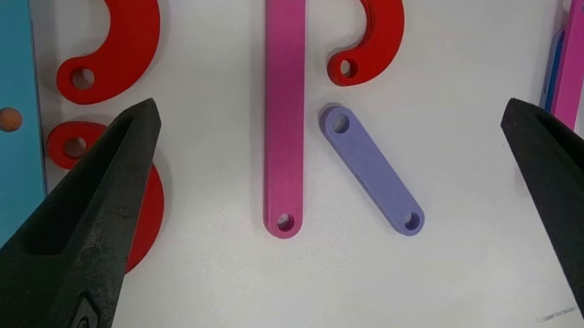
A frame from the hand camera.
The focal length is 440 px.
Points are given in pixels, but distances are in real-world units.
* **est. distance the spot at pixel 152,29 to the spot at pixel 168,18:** 1.3 centimeters
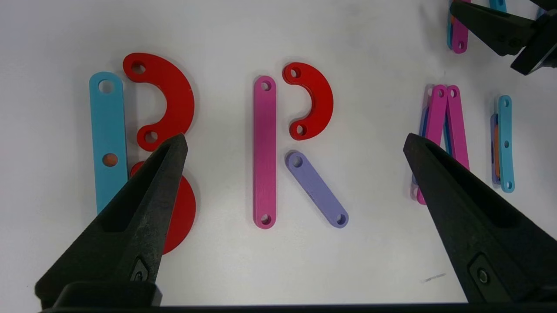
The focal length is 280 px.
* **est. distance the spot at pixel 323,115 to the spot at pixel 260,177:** 8.1 centimeters
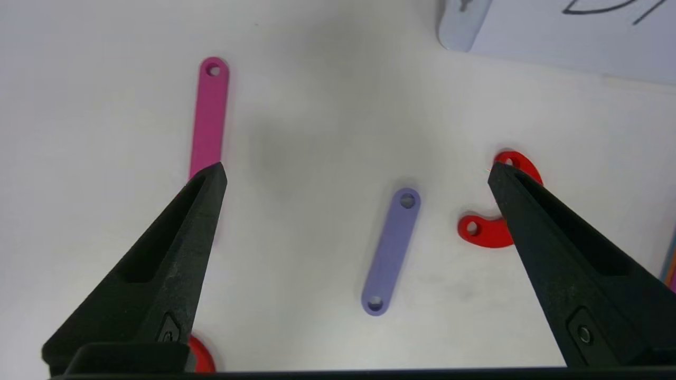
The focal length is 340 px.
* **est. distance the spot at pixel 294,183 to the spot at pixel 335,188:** 2.8 centimeters
